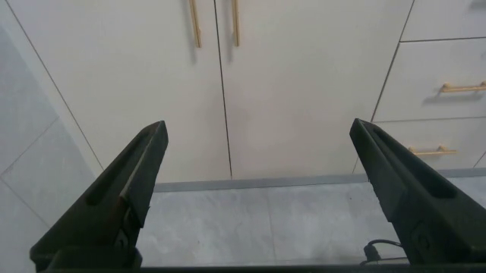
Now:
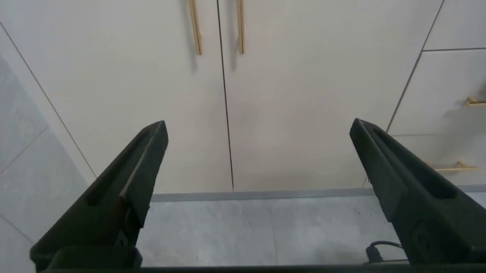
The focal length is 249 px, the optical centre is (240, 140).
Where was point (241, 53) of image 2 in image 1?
[237, 45]
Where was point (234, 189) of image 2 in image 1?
[232, 177]
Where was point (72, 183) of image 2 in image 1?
[79, 173]
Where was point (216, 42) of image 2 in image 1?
[214, 36]
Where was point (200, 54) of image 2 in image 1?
[199, 47]
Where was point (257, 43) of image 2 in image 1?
[251, 37]
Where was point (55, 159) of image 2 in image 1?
[64, 149]
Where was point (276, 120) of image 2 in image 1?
[269, 109]
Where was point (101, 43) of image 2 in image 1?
[109, 38]
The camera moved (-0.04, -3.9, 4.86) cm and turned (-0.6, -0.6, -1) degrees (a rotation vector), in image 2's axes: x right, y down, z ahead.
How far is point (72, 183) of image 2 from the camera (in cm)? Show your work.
Same point in image 1: (79, 173)
Lens distortion: small
Without the rotation = (79, 173) rotated by (0.6, 0.6, 1) degrees = (82, 167)
Shift in y = 167 - 183 = -16 px
Pixels from centre = 167 - 140 = 27 px
Depth = (focal length * move down - pixels from centre * move ahead) / shift = (249 * (-3.9) - 27 * 4.86) / (-16) = (-971.1 - 131.22) / (-16) = -1102.32 / (-16) = 68.9 cm
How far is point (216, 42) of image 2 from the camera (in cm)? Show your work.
Same point in image 1: (214, 36)
Lens distortion: small
Without the rotation = (214, 36) rotated by (0.6, 0.6, 1) degrees = (218, 33)
Shift in y = 33 - 42 = -9 px, too small to triangulate
Depth by eye ~ 47.6 cm
